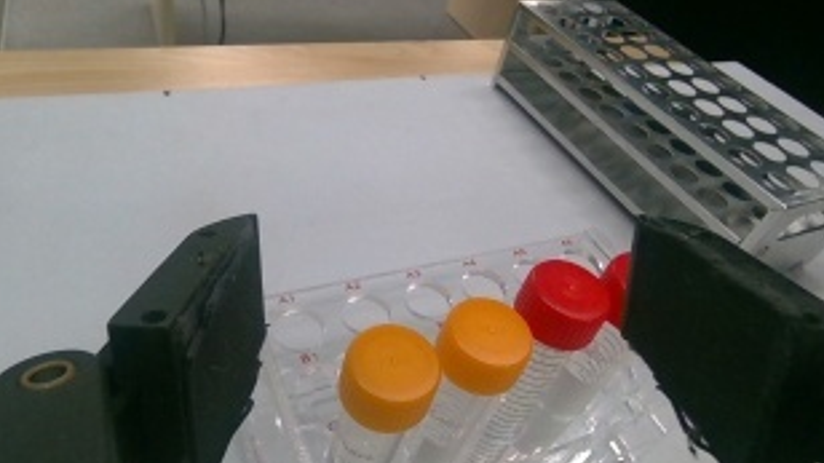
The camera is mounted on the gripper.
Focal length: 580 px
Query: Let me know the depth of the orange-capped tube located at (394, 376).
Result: ~11.9 cm
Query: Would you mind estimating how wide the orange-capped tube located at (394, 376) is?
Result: ~2.0 cm
